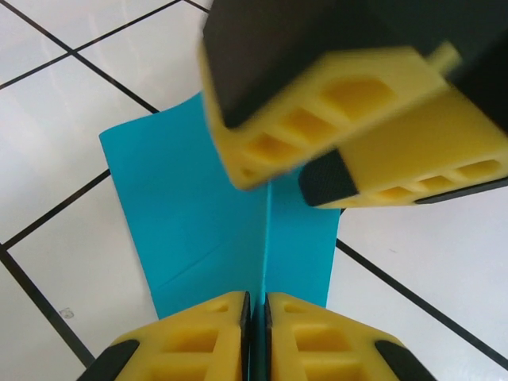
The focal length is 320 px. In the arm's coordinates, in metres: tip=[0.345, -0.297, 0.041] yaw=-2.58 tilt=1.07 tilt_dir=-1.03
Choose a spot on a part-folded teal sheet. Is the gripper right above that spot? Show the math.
Part-folded teal sheet: at (210, 238)
Where the gripper would land: (252, 329)
Gap right in the picture ≈ -0.019 m
Gap up in the picture ≈ 0.037 m
Picture right, in the arm's axes = (cos(yaw), sin(yaw)) = (cos(-2.58), sin(-2.58)) = (-0.846, -0.533)
Picture up, in the arm's axes = (-sin(yaw), cos(yaw)) = (0.533, -0.846)
Move = gap right × picture right + gap up × picture up = -0.019 × (-0.846, -0.533) + 0.037 × (0.533, -0.846) = (0.036, -0.021) m
New position = tip + move = (0.345, -0.297) + (0.036, -0.021) = (0.381, -0.318) m
Length of the move = √(0.036² + (-0.021)²) = 0.042 m
Lined up (within 0.02 m)? 0.042 ≥ 0.02, so no
